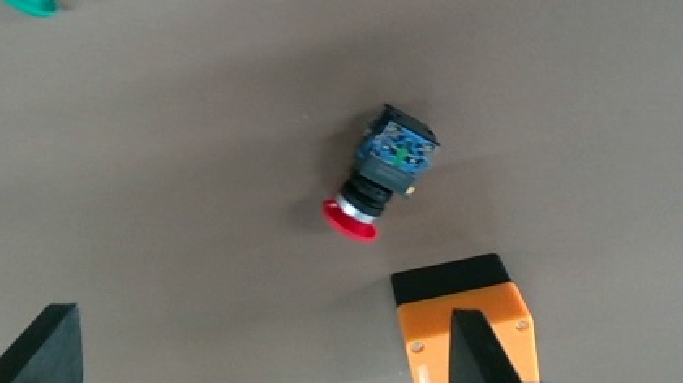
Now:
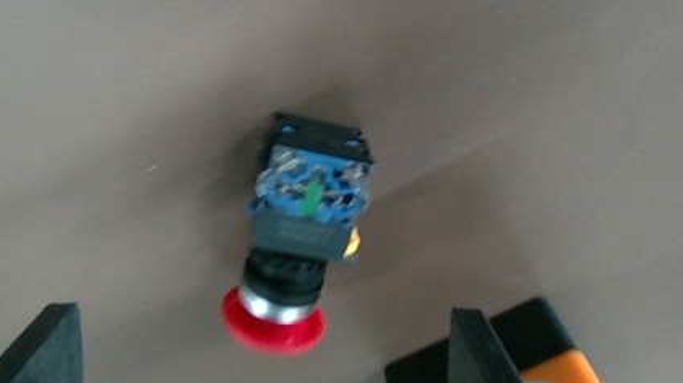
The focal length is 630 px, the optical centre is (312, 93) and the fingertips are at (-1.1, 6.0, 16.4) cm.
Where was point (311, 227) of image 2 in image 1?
[395, 171]
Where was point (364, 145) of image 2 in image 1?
[432, 135]
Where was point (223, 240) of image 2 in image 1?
[328, 169]
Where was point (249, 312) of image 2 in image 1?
[341, 209]
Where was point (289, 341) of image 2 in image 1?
[360, 233]
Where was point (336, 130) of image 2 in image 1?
[418, 123]
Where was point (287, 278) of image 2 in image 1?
[371, 197]
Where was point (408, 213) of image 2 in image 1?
[438, 182]
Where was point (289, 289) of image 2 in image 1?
[370, 204]
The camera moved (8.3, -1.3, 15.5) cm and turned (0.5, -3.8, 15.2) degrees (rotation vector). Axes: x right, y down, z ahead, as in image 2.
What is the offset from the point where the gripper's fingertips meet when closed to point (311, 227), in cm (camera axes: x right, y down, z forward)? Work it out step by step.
In image 1: (395, 171)
Lens distortion: small
Without the rotation = (395, 171) rotated by (-0.5, 3.8, -15.2) degrees = (456, 147)
Parallax in x = 456 - 311 = 145 px
Pixels from centre = 456 - 312 = 144 px
Depth = (focal length * move right - pixels from centre * move ahead) / parallax = (630 * 8.3 - 144 * 15.5) / 145 = (5229 - 2232) / 145 = 2997 / 145 = 20.7 cm
Right of the camera = (x - centre x) * depth / focal length = (311 - 312) * 20.7 / 630 = 0.0 cm
Down from the camera = (y - centre y) * depth / focal length = (227 - 93) * 20.7 / 630 = 4.4 cm
From the fingertips = (right, down, depth) - fingertips = (0.0, 4.4, 20.7) - (-1.1, 6.0, 16.4) = (1.1, -1.6, 4.3) cm
Would closing now pinch that exact spot? no
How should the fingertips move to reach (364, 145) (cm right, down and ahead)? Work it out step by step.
In image 1: (432, 135)
Lens distortion: small
Without the rotation = (432, 135) rotated by (-0.5, 3.8, -15.2) degrees = (483, 102)
Parallax in x = 483 - 364 = 119 px
Pixels from centre = 483 - 312 = 171 px
Depth = (focal length * move right - pixels from centre * move ahead) / parallax = (630 * 8.3 - 171 * 15.5) / 119 = (5229 - 2650.5) / 119 = 2578.5 / 119 = 21.7 cm
Right of the camera = (x - centre x) * depth / focal length = (364 - 312) * 21.7 / 630 = 1.8 cm
Down from the camera = (y - centre y) * depth / focal length = (145 - 93) * 21.7 / 630 = 1.8 cm
From the fingertips = (right, down, depth) - fingertips = (1.8, 1.8, 21.7) - (-1.1, 6.0, 16.4) = (2.9, -4.2, 5.3) cm
Would closing now pinch that exact spot? no
